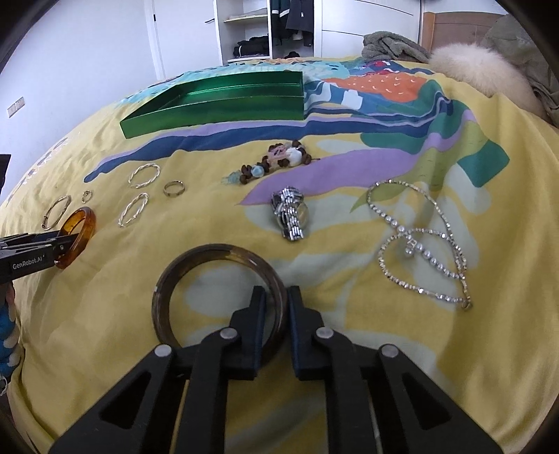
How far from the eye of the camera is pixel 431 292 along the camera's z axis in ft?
0.301

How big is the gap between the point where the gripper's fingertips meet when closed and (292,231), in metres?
0.040

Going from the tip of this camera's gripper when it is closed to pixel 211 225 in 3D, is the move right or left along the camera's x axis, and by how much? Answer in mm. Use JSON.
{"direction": "left", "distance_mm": 46}

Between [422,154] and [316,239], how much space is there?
0.459ft

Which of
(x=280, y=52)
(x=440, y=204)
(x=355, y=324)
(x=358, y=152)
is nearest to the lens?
(x=355, y=324)

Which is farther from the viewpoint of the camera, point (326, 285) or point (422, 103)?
point (422, 103)

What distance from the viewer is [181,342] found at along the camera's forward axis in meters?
0.096

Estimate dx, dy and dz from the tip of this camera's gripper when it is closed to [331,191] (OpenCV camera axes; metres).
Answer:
(0.039, -0.068, 0.022)

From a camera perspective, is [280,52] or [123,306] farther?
[280,52]

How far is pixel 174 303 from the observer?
10.9cm

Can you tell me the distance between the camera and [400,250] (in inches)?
4.40

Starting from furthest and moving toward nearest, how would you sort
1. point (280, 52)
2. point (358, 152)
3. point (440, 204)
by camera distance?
point (280, 52)
point (358, 152)
point (440, 204)

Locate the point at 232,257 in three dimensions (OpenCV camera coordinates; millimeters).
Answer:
(-25, 13, 122)

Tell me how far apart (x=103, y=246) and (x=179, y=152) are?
13.2 cm

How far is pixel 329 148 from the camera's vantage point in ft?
0.616

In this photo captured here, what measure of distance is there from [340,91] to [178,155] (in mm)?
275

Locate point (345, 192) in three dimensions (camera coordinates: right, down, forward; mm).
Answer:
(51, -31, 149)

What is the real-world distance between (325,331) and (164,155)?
0.241 metres

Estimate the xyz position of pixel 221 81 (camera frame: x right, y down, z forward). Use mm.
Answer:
(-122, -343, 378)

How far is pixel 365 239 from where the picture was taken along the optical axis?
0.399ft

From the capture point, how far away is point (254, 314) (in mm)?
92

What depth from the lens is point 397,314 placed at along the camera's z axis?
90mm

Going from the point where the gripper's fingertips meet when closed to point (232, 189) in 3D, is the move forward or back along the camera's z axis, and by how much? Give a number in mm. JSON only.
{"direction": "forward", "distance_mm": 37}

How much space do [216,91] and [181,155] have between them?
283 mm

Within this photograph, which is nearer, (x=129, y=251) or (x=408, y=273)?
(x=408, y=273)

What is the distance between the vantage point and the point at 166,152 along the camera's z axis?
21.6 cm

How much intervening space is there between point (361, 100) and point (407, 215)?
243 mm
